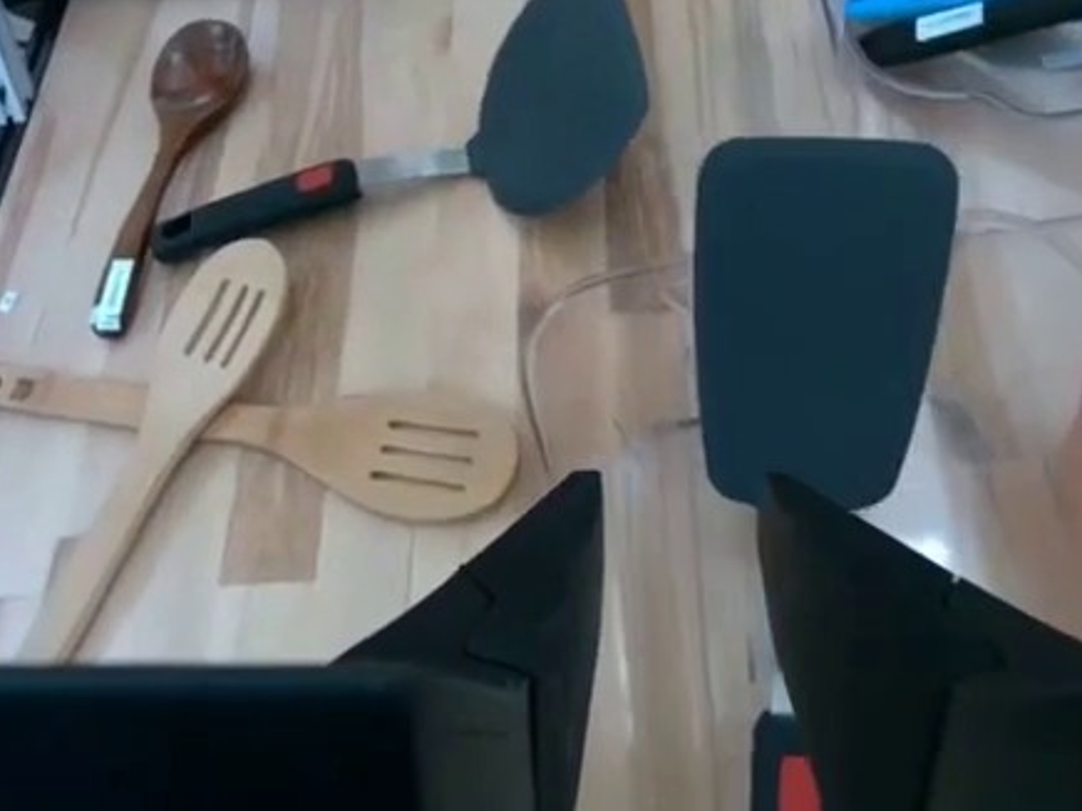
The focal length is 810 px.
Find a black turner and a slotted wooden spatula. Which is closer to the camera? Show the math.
Black turner: pixel (830, 212), depth ≈ 24.0 cm
Slotted wooden spatula: pixel (217, 336), depth ≈ 38.8 cm
Comparison: 24.0 < 38.8
Closer: black turner
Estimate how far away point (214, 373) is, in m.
0.381
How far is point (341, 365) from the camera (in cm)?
38.7
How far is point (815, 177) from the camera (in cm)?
23.8
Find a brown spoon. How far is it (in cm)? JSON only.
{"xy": [199, 68], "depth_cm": 46.3}
